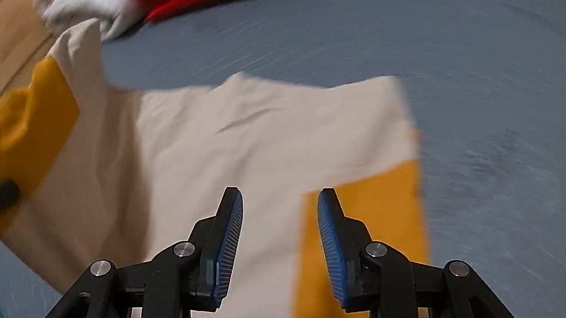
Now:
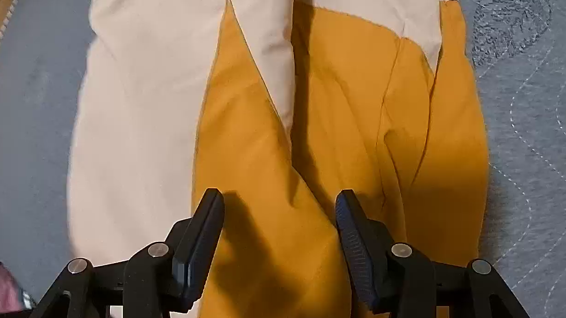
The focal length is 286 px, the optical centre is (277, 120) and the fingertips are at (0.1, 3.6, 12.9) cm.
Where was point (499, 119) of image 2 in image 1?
[452, 250]
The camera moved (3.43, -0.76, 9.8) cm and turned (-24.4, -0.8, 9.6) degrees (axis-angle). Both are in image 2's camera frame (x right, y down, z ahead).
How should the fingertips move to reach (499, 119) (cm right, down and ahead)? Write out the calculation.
Same point in image 1: (452, 250)
Lens distortion: large, but it has little effect on this depth
With the camera's turn undone = (452, 250) rotated by (24.4, 0.8, -9.6) degrees = (453, 93)
Parallax in x = 453 − 499 = -46 px
Pixels from centre = 453 − 277 = 176 px
Depth = (focal length × move right − pixels from centre × move ahead) ÷ parallax = (286 × 3.43 − 176 × 9.8) ÷ (-46) = (980.98 − 1724.8) ÷ (-46) = -743.82 ÷ (-46) = 16.2 cm
Right of the camera ≈ 16.2 cm
Down from the camera ≈ -0.1 cm
Offset = (right, down, depth) − fingertips = (16.2, -0.1, 16.2) − (0.1, 3.6, 12.9) = (16.1, -3.7, 3.3) cm
If I closed now, would that point be between the fingertips? no
